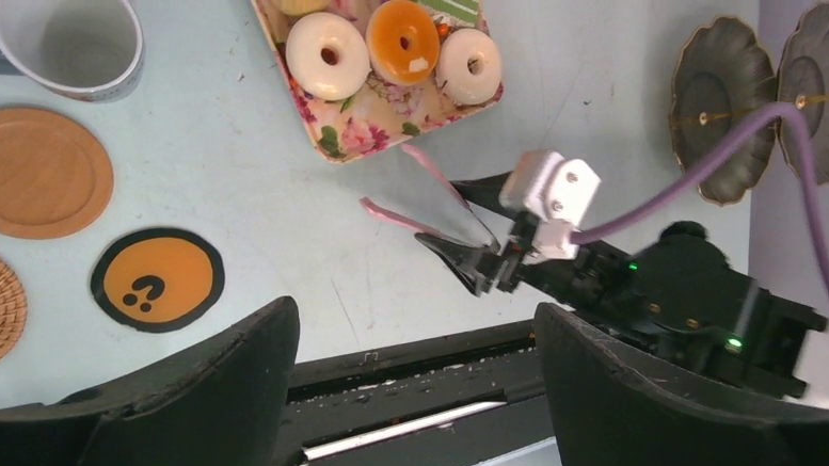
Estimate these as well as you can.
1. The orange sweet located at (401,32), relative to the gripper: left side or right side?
Left.
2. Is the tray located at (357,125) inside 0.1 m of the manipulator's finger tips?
No.
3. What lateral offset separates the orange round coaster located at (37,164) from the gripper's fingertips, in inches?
Left 10.2 in.
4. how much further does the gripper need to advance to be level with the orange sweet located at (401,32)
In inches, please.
12.6 in.
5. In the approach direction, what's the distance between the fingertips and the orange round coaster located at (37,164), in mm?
168 mm.
